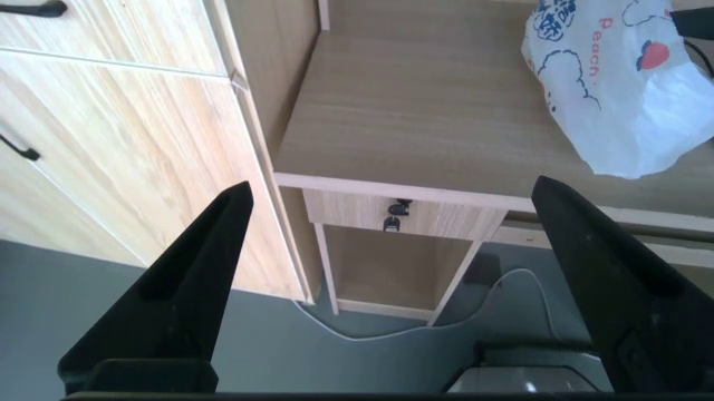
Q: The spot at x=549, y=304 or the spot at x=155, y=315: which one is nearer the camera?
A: The spot at x=155, y=315.
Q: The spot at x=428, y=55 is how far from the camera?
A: Approximately 61.7 centimetres.
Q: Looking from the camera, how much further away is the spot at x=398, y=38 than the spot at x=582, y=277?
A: Approximately 54.0 centimetres.
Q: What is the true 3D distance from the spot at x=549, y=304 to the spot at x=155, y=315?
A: Approximately 124.0 centimetres.
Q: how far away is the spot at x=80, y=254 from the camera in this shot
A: Approximately 110.9 centimetres.
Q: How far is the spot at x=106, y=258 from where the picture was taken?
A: Approximately 110.5 centimetres.
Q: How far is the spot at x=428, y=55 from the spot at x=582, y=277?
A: Approximately 58.9 centimetres.
